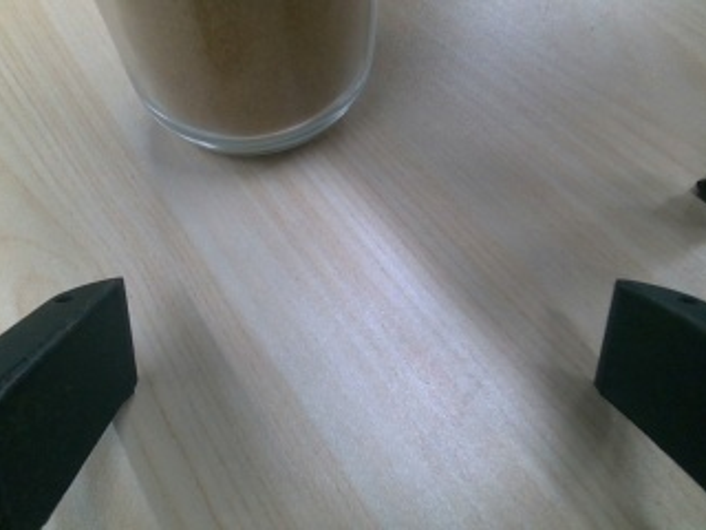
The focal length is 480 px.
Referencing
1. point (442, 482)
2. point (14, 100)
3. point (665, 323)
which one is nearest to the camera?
point (665, 323)

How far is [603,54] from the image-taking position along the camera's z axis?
0.19m

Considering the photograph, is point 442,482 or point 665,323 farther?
point 442,482

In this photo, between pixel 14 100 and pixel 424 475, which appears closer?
pixel 424 475

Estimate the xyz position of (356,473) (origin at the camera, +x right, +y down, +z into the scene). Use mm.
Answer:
(1, 52, 119)

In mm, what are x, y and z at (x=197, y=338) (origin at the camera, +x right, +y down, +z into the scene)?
(-44, 21, 132)

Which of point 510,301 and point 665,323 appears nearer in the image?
point 665,323

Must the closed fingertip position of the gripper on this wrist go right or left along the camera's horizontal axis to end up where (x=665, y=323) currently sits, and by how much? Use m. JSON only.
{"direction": "right", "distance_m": 0.050}

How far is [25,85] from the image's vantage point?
0.17 meters

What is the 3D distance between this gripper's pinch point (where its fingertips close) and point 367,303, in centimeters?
2.7

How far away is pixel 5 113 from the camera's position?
16.2 centimetres

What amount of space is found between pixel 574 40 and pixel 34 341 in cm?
20.7

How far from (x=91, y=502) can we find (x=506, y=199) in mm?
141

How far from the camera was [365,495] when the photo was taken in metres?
0.12

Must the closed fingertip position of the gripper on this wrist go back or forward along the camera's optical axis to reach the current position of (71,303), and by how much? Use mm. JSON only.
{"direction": "back", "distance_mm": 34}

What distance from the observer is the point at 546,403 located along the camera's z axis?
0.13m

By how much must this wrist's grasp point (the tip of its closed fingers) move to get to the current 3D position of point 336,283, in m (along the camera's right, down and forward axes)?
(-0.006, -0.001, 0.029)

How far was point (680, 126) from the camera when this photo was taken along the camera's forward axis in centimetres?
17.5

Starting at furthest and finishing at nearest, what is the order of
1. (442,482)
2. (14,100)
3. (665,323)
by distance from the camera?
1. (14,100)
2. (442,482)
3. (665,323)

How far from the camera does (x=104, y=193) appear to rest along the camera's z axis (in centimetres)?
15.0

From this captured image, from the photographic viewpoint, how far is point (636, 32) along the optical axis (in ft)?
0.64

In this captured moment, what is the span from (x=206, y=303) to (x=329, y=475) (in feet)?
0.19

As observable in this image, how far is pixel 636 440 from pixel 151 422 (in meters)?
0.12

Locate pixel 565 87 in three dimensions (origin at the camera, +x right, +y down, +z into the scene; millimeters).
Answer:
(78, -65, 181)

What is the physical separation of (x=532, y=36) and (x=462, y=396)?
0.477 feet

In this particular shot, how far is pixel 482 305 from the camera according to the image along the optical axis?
141mm
